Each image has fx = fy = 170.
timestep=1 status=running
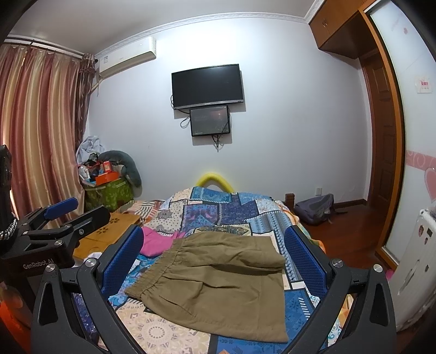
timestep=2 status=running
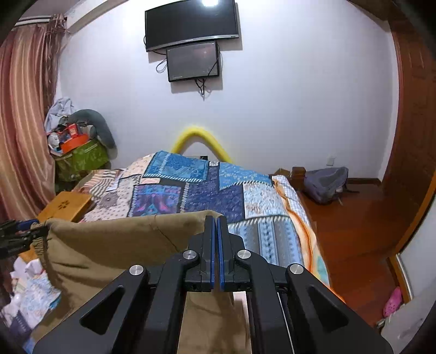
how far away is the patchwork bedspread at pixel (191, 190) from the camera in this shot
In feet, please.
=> About 1.9 ft.
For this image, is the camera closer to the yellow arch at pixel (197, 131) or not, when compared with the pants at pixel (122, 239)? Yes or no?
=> No.
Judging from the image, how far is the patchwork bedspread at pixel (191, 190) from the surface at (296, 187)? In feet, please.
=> 1.7 ft
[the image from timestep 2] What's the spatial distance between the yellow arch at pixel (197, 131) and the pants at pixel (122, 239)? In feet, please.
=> roughly 4.1 ft
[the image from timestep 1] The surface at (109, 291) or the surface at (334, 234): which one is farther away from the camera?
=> The surface at (334, 234) is the farther one.
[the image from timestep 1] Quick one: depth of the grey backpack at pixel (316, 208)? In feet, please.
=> Approximately 4.8 ft.
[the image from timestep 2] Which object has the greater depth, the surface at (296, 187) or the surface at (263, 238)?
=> It's the surface at (296, 187).
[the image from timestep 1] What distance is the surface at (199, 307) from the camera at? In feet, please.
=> 0.9 ft from the camera.
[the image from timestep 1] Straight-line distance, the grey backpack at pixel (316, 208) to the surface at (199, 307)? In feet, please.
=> Close to 5.3 ft.
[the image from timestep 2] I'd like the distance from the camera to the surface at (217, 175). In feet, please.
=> Roughly 2.1 ft from the viewpoint.
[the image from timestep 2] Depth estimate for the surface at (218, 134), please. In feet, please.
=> The surface at (218, 134) sits about 4.5 ft away.
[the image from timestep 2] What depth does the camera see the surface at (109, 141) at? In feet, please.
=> Looks like 4.6 ft.
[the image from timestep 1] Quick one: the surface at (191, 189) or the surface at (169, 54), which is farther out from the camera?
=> Looks like the surface at (169, 54).
